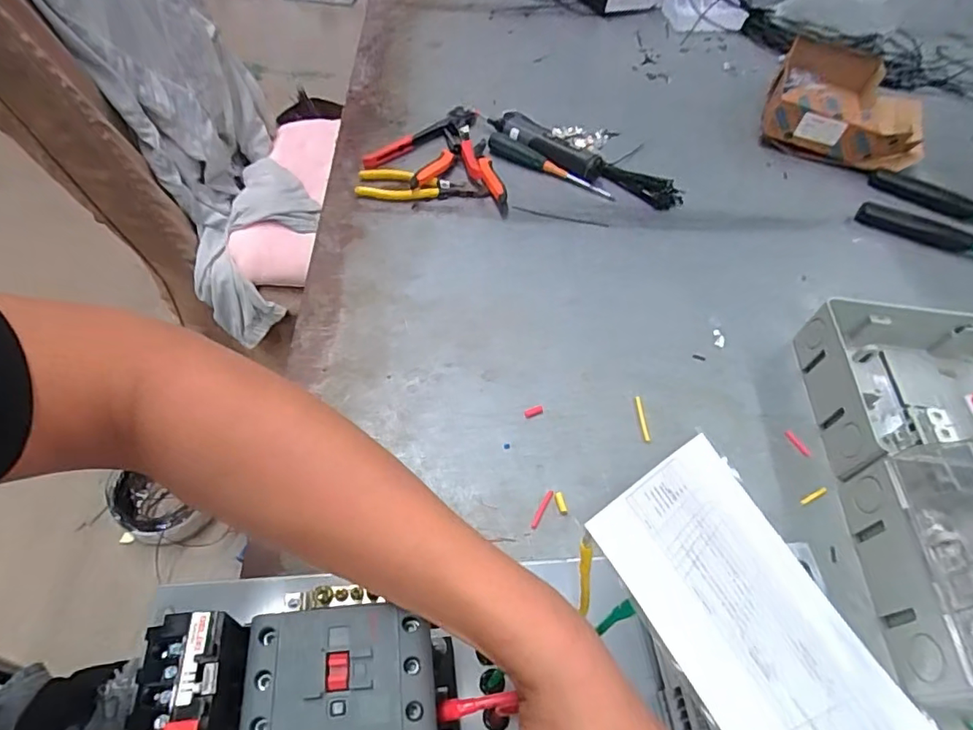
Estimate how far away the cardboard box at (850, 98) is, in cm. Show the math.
Edge pixels: (768, 89), (924, 132)
True size ≈ 24.7 cm
Apparent size = √((924 − 768)² + (132 − 89)²) = 162 px
Focal length ≈ 530 px
Depth = focal length × true size ÷ apparent size = 530 × 24.7 ÷ 162 = 80.8 cm
